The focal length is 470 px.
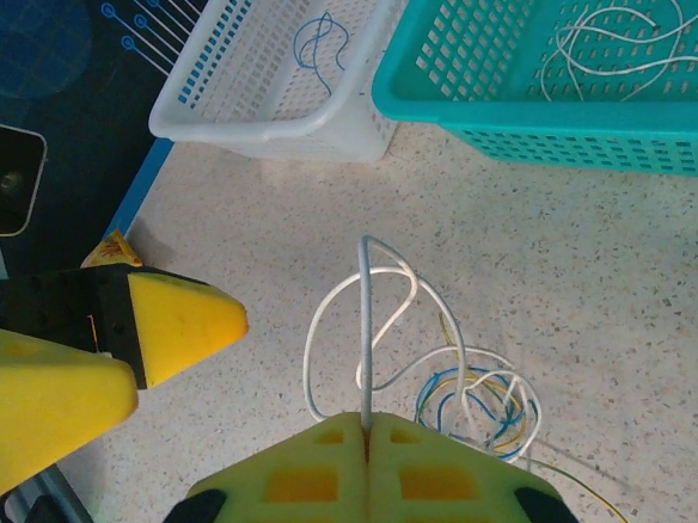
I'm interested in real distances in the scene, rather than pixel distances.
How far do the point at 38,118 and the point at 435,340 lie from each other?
1.937 ft

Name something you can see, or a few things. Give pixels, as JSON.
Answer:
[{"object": "white-grey cable", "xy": [365, 320]}, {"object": "blue wire", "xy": [316, 36]}]

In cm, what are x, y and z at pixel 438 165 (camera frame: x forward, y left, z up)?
(37.5, -7.2, 7.7)

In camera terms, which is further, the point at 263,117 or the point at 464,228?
the point at 263,117

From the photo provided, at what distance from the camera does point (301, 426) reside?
35.2cm

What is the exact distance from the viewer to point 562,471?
24.3 cm

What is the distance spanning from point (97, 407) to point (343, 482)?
85 millimetres

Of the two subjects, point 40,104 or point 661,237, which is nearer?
point 661,237

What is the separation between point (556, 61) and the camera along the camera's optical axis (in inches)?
13.48

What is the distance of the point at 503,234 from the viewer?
12.58 inches

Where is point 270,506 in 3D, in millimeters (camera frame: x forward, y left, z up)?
(61, 10, -32)

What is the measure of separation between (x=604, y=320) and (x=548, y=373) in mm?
44

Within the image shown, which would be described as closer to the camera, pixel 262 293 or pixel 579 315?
pixel 579 315

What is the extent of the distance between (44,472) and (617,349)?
57.4cm

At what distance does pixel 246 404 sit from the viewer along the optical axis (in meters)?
0.39

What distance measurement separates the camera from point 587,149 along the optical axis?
0.26 m

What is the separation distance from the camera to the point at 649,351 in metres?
0.24

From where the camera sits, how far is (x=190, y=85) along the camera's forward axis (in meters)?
0.48
